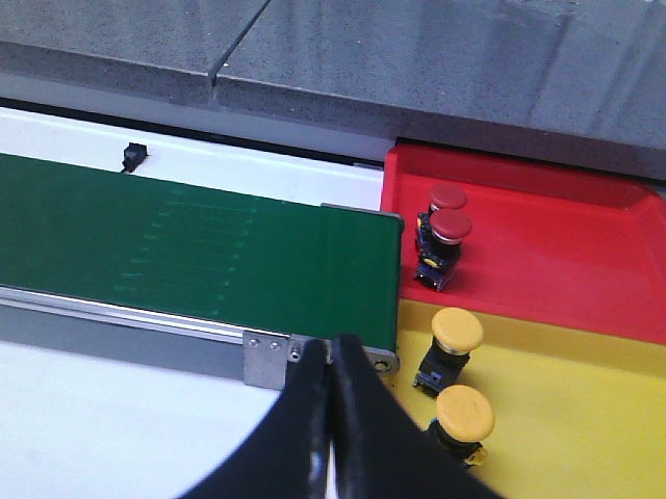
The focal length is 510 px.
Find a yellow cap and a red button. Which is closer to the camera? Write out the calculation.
Yellow cap: pixel (465, 416), depth ≈ 32.7 cm
Red button: pixel (450, 224), depth ≈ 46.3 cm
Depths: 32.7 < 46.3
Closer to the camera: yellow cap
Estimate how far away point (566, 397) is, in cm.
42.8
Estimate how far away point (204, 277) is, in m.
0.397
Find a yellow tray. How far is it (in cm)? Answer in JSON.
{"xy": [577, 397], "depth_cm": 42.9}
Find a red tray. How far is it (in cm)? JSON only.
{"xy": [565, 246], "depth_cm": 57.0}
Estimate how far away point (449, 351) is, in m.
0.375
